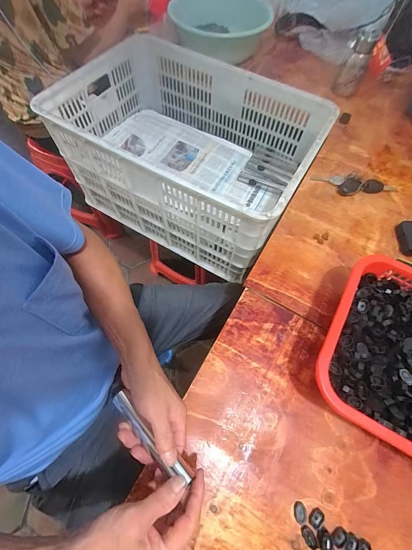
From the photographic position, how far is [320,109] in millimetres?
578

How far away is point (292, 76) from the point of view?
740 mm

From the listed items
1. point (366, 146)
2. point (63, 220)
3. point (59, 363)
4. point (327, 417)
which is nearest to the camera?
point (59, 363)

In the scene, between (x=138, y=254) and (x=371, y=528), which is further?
(x=138, y=254)

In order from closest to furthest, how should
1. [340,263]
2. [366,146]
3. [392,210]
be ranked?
[340,263] < [392,210] < [366,146]

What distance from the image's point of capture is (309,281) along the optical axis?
46.9 cm

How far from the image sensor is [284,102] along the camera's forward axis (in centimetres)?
62.2

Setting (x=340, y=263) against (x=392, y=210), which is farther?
(x=392, y=210)

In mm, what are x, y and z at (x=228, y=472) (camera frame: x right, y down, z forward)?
(31, 276, 345)

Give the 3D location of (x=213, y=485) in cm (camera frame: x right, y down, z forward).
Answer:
(1.0, 28.8, 33.8)

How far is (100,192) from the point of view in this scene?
69.6cm

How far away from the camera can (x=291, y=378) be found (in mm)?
400

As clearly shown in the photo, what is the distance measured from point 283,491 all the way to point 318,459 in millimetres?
66

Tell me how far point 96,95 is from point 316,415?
0.899m

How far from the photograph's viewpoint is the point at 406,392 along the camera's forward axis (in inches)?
13.11

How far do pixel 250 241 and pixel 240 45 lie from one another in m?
0.596

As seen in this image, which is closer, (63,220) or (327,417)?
(63,220)

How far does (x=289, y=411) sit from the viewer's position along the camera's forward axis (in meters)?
0.379

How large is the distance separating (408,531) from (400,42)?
1136 mm

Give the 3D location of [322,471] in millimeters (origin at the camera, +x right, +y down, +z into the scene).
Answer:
(166, 279, 350)

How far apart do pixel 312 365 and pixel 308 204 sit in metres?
0.333

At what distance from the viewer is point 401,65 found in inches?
26.58

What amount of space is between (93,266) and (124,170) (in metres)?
0.273
